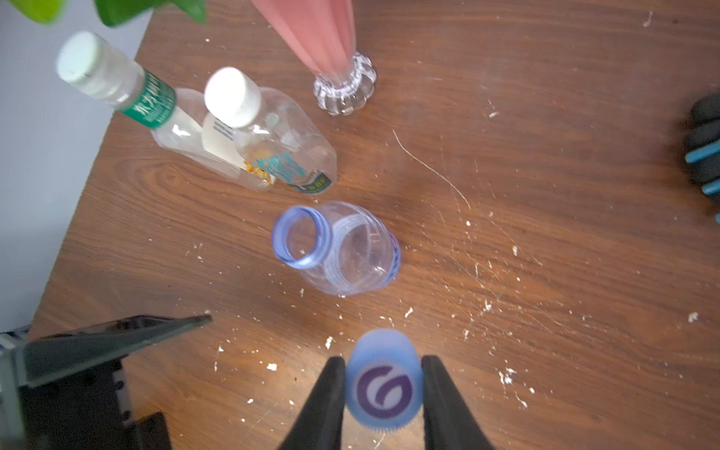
the pink flower vase near 311,34 depth estimate (inches):
9.7
the blue-labelled bottle near 343,248 z-depth (inches):
6.6
z offset the spot at pixel 152,370 from the spot at pixel 276,237 (inches):
8.3
the spot at pixel 99,249 depth estimate (inches):
16.1
the blue cap near 384,390 camera range (inches):
3.4
